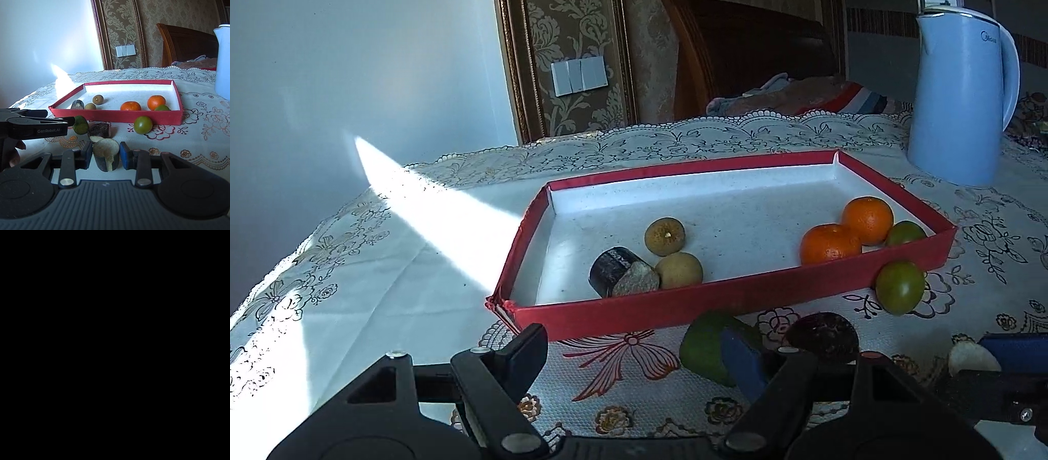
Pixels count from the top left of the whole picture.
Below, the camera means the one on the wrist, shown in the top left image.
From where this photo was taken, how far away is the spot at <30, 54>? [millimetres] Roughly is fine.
780 millimeters
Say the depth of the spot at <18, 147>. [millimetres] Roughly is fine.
169 millimeters
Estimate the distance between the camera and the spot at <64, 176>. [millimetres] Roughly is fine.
60 millimeters
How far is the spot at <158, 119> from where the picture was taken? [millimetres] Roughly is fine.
243 millimeters
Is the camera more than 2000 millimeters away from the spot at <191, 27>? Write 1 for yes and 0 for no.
0
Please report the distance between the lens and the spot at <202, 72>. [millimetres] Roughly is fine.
526 millimeters
